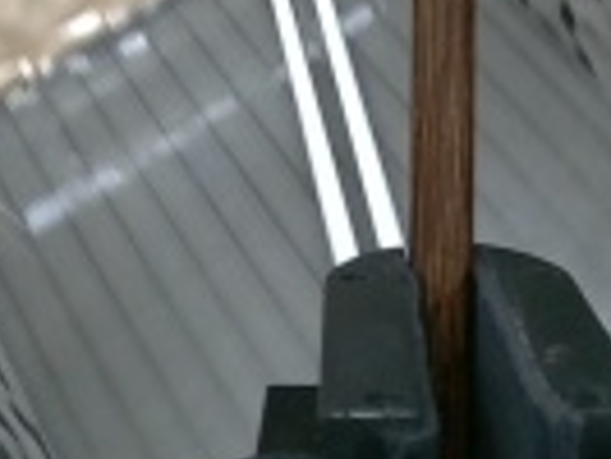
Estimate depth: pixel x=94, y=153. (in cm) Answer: The camera is 25.2 cm from pixel x=94, y=153.
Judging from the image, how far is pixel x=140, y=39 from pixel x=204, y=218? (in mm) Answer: Close to 59 mm.
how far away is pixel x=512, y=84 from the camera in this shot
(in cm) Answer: Maybe 23.4 cm.
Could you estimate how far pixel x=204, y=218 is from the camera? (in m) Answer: Maybe 0.237 m.
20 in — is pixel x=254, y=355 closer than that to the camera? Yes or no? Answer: yes
